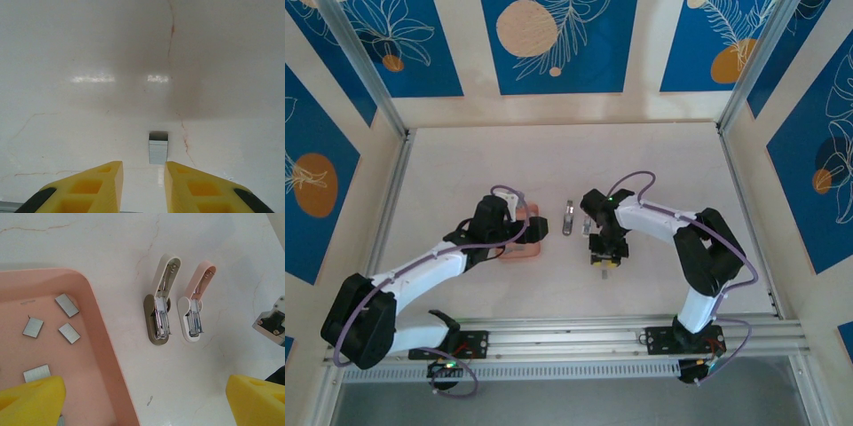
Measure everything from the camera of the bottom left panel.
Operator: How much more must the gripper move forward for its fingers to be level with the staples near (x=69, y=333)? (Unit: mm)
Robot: approximately 87 mm
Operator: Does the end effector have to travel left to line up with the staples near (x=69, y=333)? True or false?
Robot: true
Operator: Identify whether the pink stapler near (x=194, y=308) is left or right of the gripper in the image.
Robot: right
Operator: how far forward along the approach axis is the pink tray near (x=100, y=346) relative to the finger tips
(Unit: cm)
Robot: approximately 7.6 cm
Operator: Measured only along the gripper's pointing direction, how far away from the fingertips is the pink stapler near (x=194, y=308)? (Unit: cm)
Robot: approximately 16.8 cm
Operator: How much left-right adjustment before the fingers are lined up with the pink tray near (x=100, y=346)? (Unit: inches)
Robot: 1.7 in left
